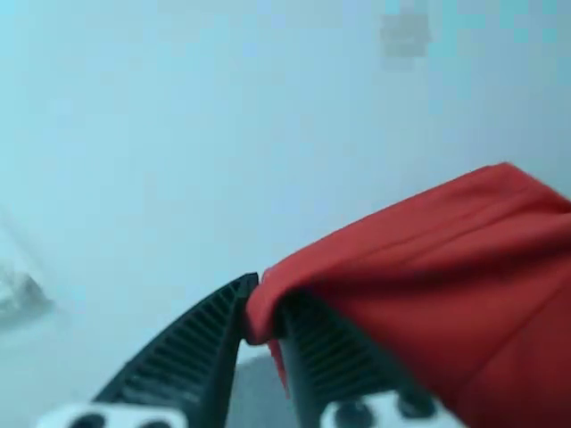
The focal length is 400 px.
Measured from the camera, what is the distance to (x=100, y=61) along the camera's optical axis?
498 mm

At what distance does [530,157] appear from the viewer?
2.073 feet

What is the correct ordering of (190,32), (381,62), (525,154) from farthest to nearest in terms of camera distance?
1. (525,154)
2. (381,62)
3. (190,32)

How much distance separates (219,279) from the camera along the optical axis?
1.926 ft

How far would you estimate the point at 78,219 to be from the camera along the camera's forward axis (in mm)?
528

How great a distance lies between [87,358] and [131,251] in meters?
0.185

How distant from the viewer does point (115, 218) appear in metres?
0.537

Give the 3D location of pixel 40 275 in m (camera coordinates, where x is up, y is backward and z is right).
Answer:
(-0.081, -0.541, -0.326)

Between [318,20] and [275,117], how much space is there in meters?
0.136

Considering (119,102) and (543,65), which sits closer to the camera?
(119,102)

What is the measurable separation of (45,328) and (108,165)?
0.834ft

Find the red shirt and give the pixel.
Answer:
[428, 275]

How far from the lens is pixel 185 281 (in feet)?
1.892

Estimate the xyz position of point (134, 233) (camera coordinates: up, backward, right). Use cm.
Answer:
(-2.4, -54.7, -20.3)

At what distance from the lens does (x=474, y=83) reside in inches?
23.09

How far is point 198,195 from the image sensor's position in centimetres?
55.1

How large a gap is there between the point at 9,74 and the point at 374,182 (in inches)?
19.50

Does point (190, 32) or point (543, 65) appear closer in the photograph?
point (190, 32)
